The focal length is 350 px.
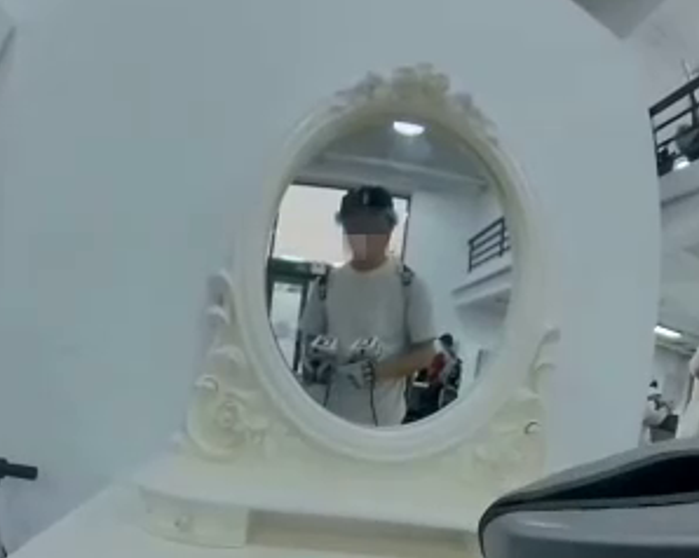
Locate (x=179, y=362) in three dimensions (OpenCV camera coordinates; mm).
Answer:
(-308, 139, 586)

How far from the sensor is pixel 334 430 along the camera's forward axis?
21.61 inches

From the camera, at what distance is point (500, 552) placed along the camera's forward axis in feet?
0.27

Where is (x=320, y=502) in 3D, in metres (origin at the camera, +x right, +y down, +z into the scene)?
(-0.037, 0.321, 0.441)

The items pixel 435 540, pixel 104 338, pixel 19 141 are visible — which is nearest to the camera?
pixel 435 540

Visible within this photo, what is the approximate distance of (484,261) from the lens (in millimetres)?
676

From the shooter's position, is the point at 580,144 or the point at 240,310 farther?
the point at 580,144

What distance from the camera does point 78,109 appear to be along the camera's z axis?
0.68 m

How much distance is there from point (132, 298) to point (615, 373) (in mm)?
982

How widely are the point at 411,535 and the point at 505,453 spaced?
227 mm

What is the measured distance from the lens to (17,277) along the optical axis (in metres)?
0.59

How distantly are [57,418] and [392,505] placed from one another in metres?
0.67

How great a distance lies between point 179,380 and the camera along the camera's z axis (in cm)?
57.8

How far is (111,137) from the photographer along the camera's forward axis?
66.5 cm

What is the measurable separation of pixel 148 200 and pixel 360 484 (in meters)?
0.66

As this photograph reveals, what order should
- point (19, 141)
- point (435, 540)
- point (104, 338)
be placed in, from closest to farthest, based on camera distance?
point (435, 540) → point (104, 338) → point (19, 141)

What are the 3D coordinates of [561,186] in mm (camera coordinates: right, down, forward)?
(424, -205, 703)

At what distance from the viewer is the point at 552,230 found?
676 millimetres

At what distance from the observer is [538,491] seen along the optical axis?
99 millimetres

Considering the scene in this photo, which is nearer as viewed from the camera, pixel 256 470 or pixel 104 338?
pixel 256 470

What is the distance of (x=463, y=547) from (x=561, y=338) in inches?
17.00

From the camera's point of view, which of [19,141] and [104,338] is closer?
[104,338]

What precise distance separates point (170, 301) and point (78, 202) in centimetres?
30.8
